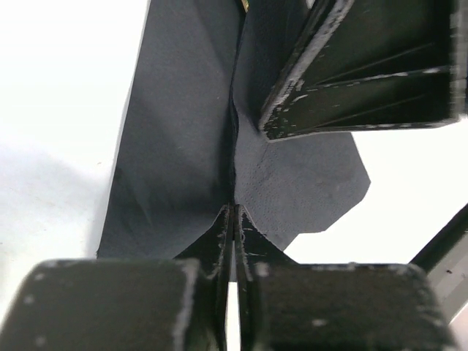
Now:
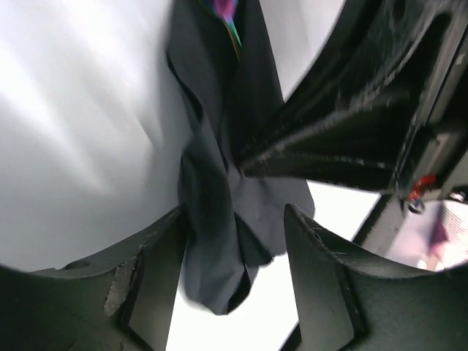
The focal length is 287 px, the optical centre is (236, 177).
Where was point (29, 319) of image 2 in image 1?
on the gripper
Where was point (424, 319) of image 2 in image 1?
on the gripper
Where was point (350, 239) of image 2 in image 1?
[435, 231]
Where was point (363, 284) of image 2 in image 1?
on the gripper
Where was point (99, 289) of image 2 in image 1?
on the gripper
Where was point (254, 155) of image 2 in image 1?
[268, 102]
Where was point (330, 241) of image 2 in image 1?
on the gripper
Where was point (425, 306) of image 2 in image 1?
on the gripper
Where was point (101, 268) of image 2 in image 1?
on the gripper
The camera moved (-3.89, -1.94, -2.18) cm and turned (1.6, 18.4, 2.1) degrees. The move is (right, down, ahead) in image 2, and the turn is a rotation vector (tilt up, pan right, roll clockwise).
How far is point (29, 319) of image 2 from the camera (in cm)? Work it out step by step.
In image 1: it moves with the camera, so can't triangulate
Estimated depth ~ 4.3 cm
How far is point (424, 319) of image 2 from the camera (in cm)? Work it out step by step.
In image 1: it moves with the camera, so can't triangulate
Estimated depth ~ 4.4 cm
